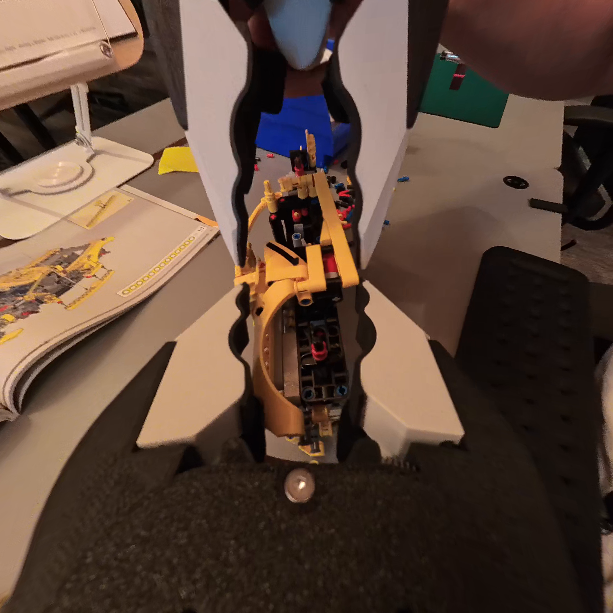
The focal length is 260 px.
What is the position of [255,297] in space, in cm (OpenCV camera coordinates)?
(-2.6, -0.5, 13.3)

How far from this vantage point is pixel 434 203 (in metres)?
0.36

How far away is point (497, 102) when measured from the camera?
22.07 inches

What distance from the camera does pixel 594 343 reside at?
0.914 ft

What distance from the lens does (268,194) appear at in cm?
17.9

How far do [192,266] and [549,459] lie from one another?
0.35 m

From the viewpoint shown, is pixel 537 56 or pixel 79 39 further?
pixel 79 39

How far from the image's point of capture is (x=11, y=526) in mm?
169

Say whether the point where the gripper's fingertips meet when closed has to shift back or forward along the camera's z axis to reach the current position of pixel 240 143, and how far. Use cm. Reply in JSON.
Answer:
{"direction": "back", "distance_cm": 3.7}

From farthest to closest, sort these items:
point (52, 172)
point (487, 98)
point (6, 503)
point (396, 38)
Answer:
point (487, 98) > point (52, 172) > point (6, 503) > point (396, 38)

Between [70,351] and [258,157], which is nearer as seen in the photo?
[70,351]

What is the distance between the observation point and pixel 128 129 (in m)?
0.47

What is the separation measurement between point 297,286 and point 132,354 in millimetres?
195

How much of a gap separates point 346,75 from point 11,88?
0.35 m

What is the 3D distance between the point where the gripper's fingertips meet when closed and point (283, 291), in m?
0.03

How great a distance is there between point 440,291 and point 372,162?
8.27 inches

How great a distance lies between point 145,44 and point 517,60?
4432 mm

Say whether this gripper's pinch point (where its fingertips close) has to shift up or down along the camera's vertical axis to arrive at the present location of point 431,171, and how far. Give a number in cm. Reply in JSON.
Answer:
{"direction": "up", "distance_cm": 20.0}

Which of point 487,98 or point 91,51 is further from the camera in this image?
point 487,98

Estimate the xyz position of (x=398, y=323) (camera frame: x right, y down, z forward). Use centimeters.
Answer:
(3.6, 0.7, 10.0)

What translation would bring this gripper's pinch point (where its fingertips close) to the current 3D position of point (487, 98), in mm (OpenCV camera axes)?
(404, -451, 422)

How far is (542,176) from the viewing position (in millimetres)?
403

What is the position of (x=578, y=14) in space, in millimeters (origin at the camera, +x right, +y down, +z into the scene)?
(182, -195, 172)

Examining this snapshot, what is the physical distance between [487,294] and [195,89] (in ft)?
0.93

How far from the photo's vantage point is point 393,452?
0.07 m

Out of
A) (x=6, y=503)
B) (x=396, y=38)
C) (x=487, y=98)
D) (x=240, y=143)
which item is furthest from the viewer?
(x=487, y=98)

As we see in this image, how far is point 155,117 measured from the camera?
50.7 cm
